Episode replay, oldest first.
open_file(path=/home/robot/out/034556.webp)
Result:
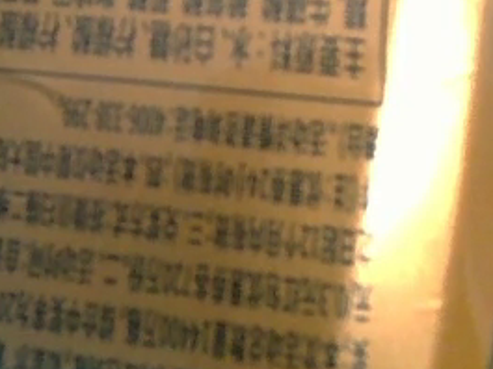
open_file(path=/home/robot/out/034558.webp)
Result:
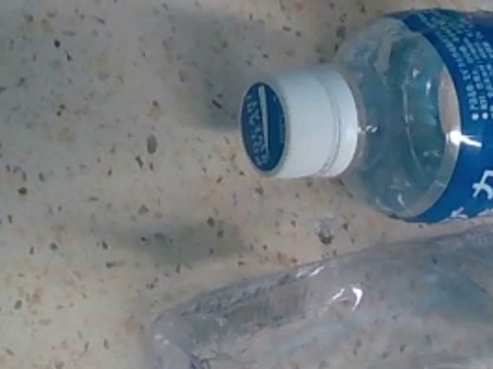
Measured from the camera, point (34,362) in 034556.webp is 4.9 centimetres away.
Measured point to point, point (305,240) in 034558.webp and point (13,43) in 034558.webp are 10.9 centimetres apart.
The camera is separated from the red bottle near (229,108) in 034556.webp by 4.6 centimetres.
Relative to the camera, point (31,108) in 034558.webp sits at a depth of 20.2 centimetres.
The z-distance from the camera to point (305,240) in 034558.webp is 23.6 centimetres.
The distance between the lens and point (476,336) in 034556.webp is 5.0 centimetres.
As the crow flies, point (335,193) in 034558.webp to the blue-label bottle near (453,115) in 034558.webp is 6.0 centimetres.
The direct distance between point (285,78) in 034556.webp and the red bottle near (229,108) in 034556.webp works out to 0.4 centimetres.
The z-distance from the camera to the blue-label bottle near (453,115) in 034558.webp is 19.3 centimetres.
